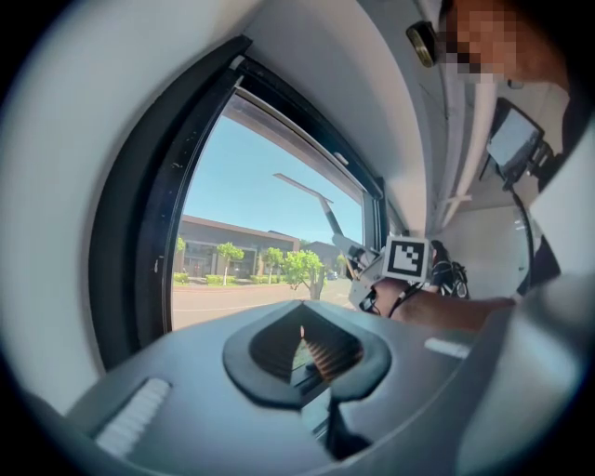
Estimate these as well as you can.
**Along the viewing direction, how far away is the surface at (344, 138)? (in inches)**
19.1

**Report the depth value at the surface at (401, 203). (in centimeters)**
94.4

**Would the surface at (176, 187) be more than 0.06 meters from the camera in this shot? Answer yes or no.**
yes

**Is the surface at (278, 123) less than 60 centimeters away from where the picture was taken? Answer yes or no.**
yes

